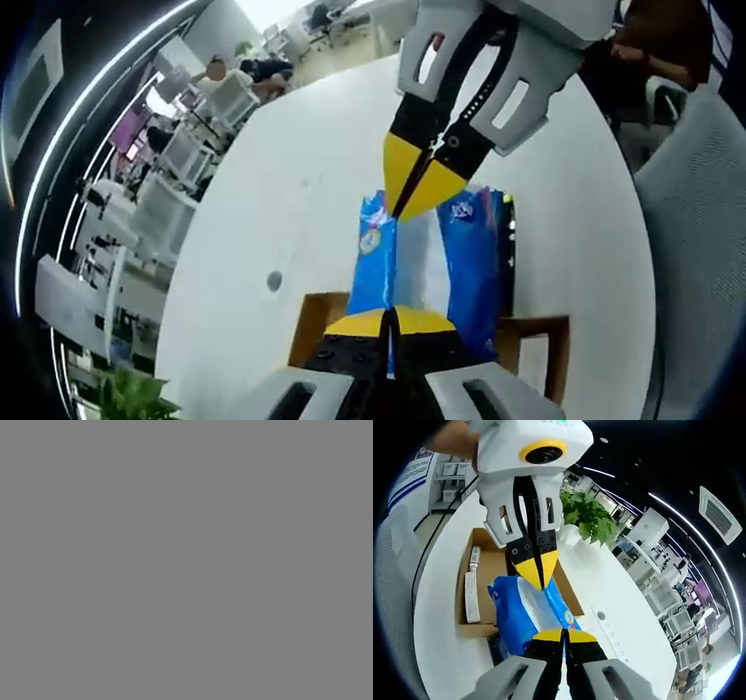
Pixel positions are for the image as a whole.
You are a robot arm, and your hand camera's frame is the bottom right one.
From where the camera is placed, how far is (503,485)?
0.072 metres

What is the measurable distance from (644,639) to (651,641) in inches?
3.43

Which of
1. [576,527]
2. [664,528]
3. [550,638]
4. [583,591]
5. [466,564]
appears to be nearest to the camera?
[550,638]

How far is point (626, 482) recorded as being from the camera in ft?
11.975

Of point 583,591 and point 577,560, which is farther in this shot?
point 577,560

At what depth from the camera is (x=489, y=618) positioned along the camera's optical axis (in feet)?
0.758

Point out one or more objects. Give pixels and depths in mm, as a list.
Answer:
- open cardboard shoe box (495,570): 331 mm
- blue tissue pack (533,609): 127 mm
- leafy potted plant (590,519): 553 mm
- long white packet (468,595): 185 mm

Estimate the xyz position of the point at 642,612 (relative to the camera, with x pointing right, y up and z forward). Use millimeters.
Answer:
(480, -256, 617)

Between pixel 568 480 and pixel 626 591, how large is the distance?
678.7cm

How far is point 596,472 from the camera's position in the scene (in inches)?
176.19

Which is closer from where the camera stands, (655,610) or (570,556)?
(570,556)

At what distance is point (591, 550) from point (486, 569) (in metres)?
0.674

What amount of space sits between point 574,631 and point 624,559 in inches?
163.24

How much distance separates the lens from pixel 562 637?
89mm

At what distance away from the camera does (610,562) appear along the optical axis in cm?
84.7

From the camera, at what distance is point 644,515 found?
423.9cm

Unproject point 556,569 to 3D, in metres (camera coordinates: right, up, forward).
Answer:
(-0.027, 0.001, 0.431)

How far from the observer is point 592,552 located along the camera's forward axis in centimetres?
80.0
